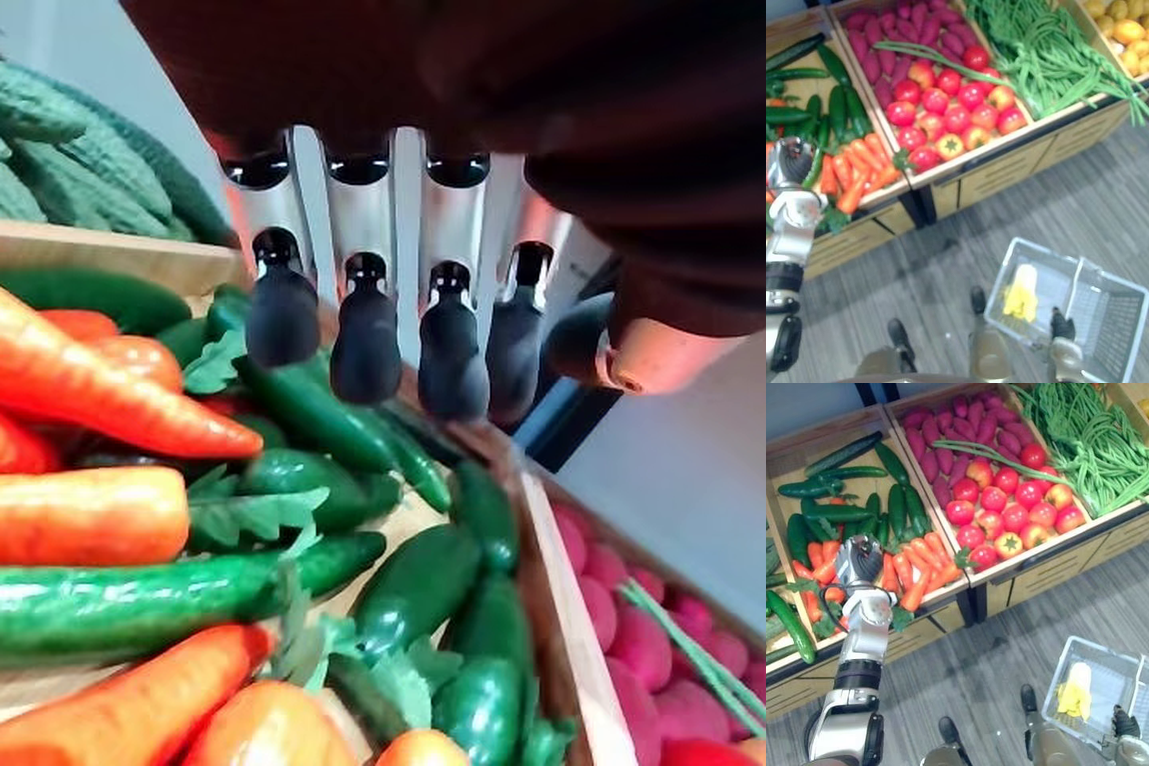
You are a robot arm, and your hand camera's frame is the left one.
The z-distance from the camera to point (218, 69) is 3 inches.
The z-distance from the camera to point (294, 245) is 5 inches.
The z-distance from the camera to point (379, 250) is 5 inches.
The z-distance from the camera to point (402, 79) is 3 inches.
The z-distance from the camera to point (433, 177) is 4 inches.
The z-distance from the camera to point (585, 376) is 4 inches.
